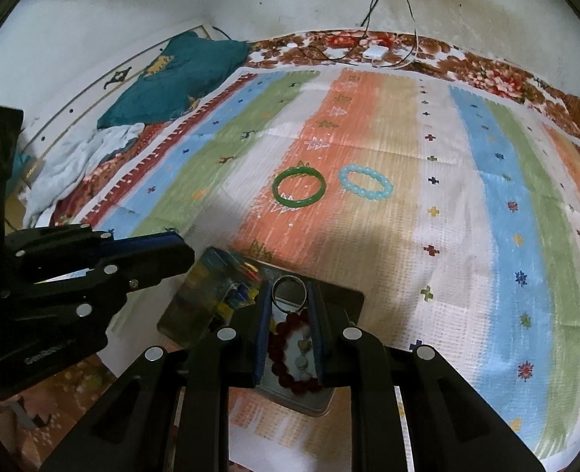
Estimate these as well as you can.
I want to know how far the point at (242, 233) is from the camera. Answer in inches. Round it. 11
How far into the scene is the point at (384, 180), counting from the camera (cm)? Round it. 30
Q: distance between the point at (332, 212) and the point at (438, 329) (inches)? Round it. 7
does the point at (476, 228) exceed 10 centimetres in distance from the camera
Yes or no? yes
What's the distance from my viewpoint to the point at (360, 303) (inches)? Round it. 6
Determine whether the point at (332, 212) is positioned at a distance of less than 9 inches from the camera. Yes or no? no
